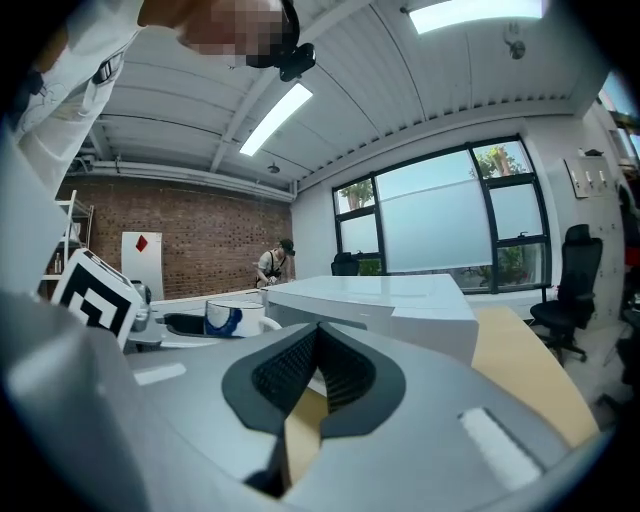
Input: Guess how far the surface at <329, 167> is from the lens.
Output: approx. 2.69 m
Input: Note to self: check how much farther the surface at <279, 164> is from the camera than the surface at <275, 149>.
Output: approx. 0.44 m
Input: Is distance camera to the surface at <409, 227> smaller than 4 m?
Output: yes
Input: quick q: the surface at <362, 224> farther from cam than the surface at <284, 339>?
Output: yes
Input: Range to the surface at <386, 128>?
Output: approx. 1.73 m
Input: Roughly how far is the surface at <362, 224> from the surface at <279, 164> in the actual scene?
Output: approx. 1.92 m
